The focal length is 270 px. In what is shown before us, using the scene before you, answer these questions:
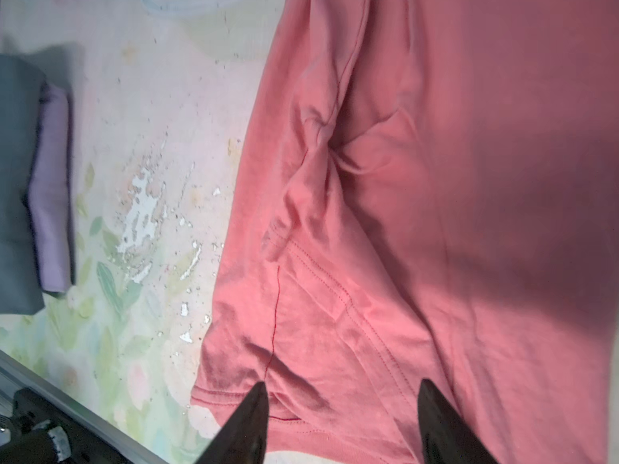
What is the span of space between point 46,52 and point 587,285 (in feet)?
1.959

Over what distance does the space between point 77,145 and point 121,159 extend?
0.273 feet

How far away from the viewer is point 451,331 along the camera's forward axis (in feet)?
0.534

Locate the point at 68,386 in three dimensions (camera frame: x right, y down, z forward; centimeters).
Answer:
(-29.2, 17.7, 36.0)

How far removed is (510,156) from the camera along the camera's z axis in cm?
15.0

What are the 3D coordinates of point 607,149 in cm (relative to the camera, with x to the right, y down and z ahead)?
(16.1, -4.2, 12.9)

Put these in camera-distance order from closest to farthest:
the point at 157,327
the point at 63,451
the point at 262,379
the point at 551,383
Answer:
the point at 551,383, the point at 262,379, the point at 157,327, the point at 63,451

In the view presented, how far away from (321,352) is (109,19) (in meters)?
0.403

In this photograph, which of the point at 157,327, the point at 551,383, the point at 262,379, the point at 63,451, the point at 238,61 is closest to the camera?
the point at 551,383

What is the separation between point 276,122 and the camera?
215 mm

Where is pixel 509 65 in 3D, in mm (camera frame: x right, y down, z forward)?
(120, -94, 151)

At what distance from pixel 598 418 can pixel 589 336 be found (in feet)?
0.138

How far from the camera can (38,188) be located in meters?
0.341

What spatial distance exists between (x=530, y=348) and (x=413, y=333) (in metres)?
0.067

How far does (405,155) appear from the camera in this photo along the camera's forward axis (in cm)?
17.7

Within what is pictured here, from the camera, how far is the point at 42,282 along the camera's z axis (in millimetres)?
347

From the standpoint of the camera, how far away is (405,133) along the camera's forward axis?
0.177 m

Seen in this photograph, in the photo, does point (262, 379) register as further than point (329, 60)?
Yes

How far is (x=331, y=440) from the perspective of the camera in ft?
0.634

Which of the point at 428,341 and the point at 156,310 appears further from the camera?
the point at 156,310

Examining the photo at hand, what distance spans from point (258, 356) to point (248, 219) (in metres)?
0.101

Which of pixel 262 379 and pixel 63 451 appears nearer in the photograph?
pixel 262 379

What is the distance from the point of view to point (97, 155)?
337 millimetres
